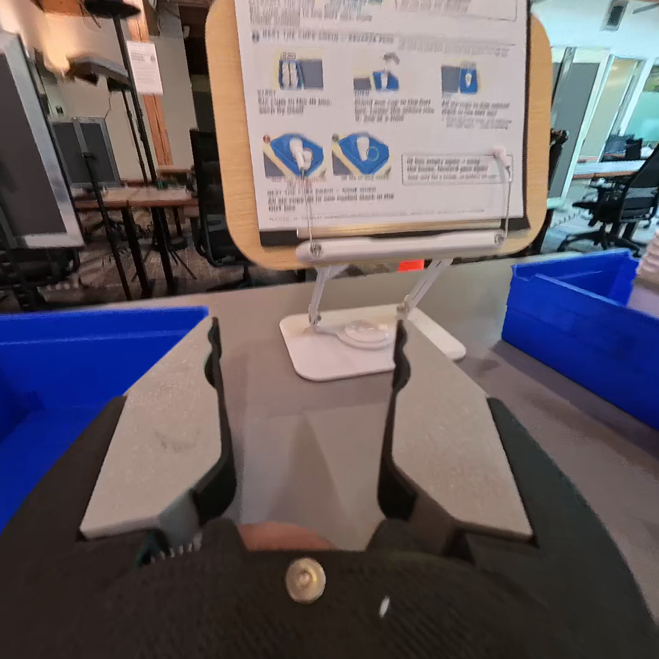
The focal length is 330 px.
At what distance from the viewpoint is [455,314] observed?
1.781 feet

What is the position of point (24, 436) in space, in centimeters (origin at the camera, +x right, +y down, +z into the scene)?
(-28.4, 10.1, 28.6)

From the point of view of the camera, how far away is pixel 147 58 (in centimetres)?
373.4

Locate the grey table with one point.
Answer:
(558, 455)

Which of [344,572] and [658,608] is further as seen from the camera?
[658,608]

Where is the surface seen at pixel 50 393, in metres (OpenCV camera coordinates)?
(-0.280, 0.065, 0.313)

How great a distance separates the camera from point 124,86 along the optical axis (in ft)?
7.171

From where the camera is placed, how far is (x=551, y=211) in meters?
2.994

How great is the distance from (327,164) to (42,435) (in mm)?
367

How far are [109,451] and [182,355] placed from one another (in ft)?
0.122

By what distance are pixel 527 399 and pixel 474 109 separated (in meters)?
0.299

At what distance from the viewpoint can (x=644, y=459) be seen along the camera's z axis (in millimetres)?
298

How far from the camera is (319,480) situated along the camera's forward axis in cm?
26.3

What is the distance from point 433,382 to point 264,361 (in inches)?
13.23

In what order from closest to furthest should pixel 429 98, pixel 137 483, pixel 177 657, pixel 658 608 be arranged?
1. pixel 177 657
2. pixel 137 483
3. pixel 658 608
4. pixel 429 98

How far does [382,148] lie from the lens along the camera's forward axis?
1.086ft

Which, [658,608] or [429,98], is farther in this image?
[429,98]

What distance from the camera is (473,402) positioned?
3.52 inches
